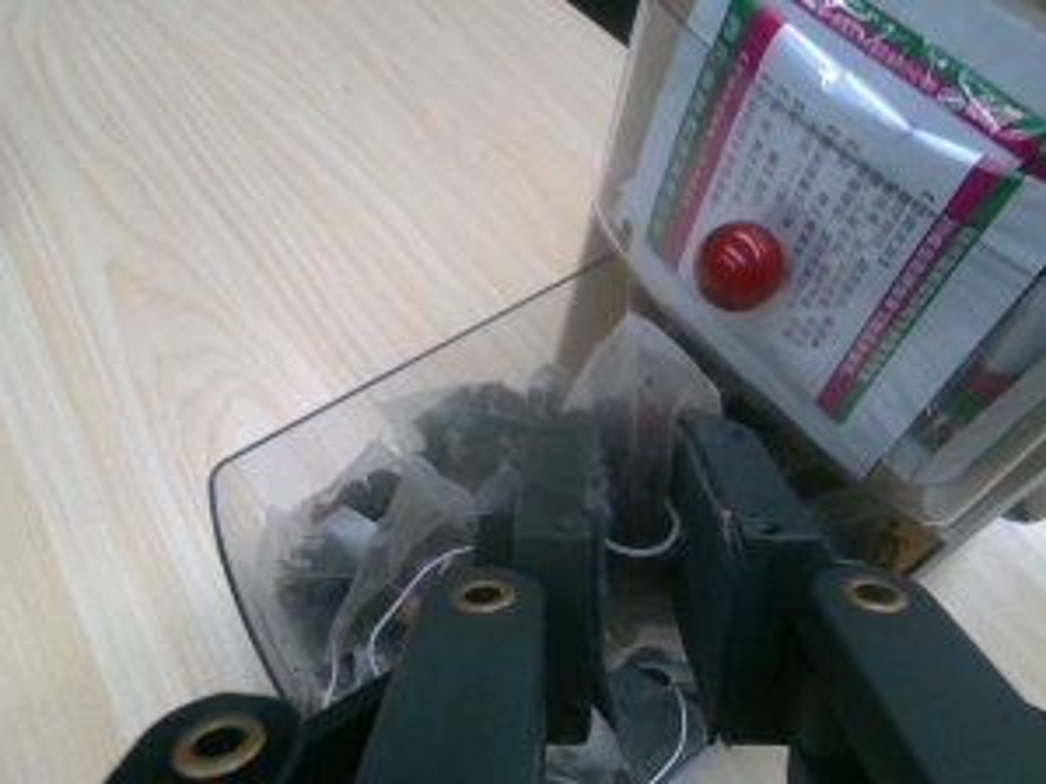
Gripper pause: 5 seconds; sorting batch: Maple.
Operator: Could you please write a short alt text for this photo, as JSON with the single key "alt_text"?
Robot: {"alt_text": "A dark gripper reaches into an open clear drawer of sheer bags with white strings, beside a closed compartment with a round red knob."}
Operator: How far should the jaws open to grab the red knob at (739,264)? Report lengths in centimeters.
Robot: A gripper closing on the red knob at (739,264) needs an opening of about 1.7 centimetres.
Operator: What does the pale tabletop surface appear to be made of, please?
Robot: It appears to be made of light wood or a wood-grain laminate.
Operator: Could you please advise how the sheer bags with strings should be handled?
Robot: Gently, without tearing them.
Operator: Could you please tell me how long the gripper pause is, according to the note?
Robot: 5 seconds
